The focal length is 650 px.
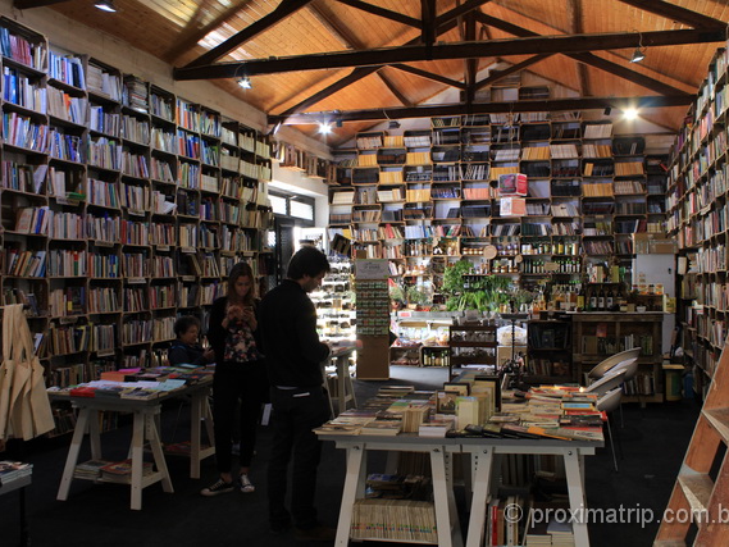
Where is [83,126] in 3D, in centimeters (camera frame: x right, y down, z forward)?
(-283, -148, 652)

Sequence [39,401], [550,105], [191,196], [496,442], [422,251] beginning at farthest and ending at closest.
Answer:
[422,251] → [550,105] → [191,196] → [39,401] → [496,442]

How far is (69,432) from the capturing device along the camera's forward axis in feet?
20.2

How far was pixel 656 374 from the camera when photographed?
7.47m

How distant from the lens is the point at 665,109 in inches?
466

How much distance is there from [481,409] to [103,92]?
5.48 meters

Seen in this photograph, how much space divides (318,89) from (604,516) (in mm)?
8748

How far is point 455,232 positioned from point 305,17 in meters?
5.84

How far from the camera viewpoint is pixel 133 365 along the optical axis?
726cm

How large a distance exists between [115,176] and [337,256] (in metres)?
5.04

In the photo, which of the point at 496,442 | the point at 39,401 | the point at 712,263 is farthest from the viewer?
the point at 712,263

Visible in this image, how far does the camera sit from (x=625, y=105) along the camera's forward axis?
1053 centimetres

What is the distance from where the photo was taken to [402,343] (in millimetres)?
11136

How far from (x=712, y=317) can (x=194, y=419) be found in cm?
562

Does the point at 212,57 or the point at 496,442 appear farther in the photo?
the point at 212,57

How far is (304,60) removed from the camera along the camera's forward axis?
831cm

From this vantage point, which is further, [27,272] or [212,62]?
[212,62]

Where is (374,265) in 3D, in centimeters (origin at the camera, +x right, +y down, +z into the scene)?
(14, -11, 920)

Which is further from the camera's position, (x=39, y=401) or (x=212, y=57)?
(x=212, y=57)

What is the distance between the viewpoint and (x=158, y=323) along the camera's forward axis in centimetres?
766

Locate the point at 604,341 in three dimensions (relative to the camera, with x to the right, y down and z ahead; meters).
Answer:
(2.79, 0.79, 7.58)

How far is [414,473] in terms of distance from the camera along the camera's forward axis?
423cm

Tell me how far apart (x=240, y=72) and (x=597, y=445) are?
6.70 meters
